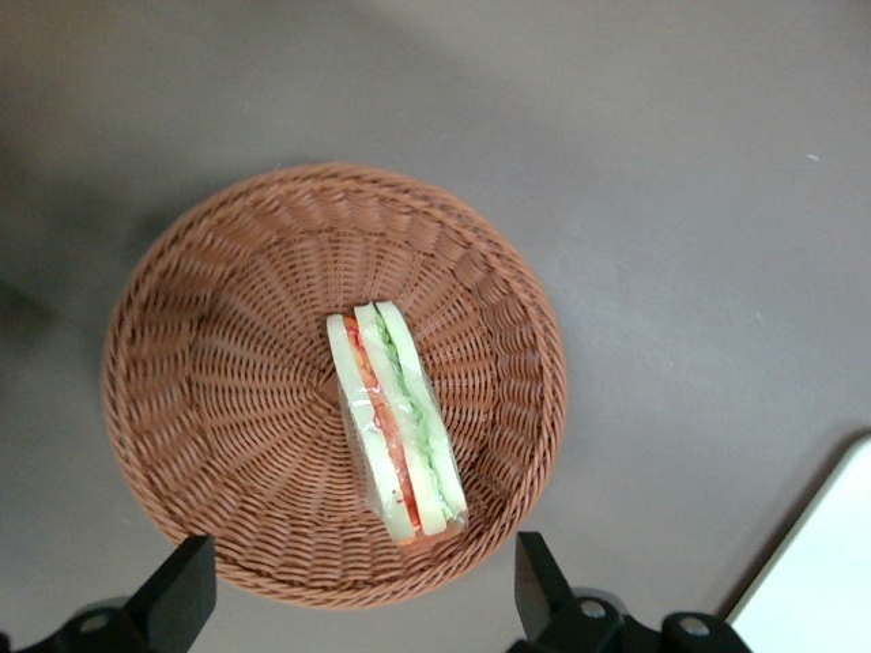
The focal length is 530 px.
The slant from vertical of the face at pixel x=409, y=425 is 48 degrees.
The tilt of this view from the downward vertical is 9 degrees.
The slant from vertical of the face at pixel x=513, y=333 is 28 degrees.
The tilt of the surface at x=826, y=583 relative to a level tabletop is 2 degrees.
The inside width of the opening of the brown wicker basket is 10.8 inches.
